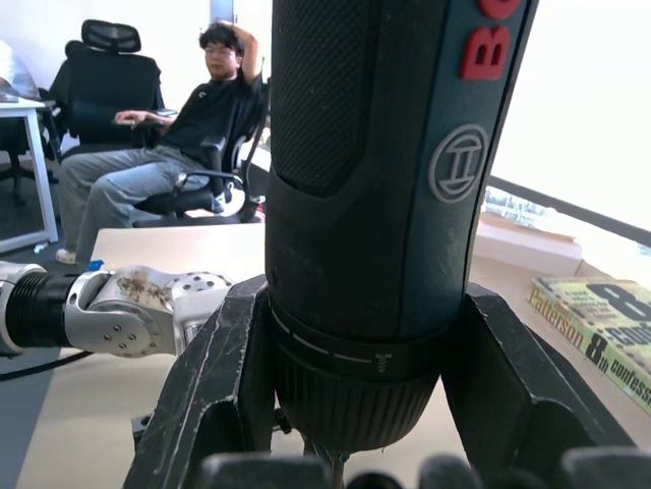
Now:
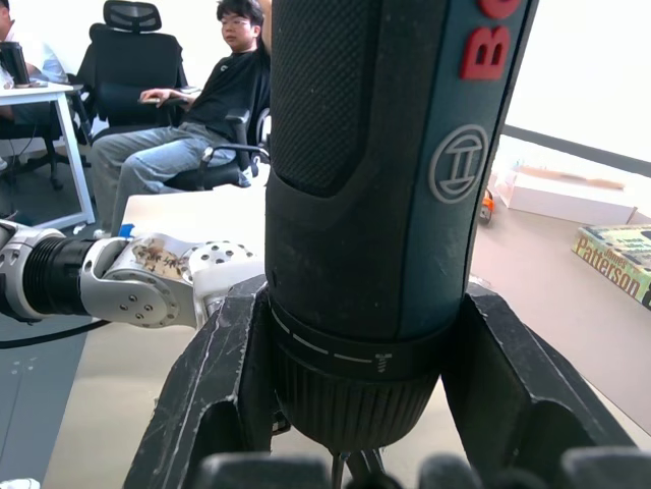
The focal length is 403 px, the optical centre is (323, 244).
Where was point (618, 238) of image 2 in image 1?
[566, 291]
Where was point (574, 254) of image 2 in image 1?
[527, 303]
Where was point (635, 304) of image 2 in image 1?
[579, 355]
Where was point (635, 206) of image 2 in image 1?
[582, 258]
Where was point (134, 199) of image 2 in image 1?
[106, 232]
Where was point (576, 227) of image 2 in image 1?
[529, 277]
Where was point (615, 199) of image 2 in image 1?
[565, 250]
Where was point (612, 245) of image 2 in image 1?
[561, 297]
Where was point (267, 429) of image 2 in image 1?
on the gripper
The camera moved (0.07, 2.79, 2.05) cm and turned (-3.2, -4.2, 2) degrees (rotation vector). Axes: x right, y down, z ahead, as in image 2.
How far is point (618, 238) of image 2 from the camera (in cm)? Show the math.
Same point in image 1: (566, 291)
Lens distortion: too large to triangulate
Depth by eye ~ 48.4 cm
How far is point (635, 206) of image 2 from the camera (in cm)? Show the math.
Same point in image 1: (582, 258)
Lens distortion: too large to triangulate
Depth by eye ~ 57.3 cm
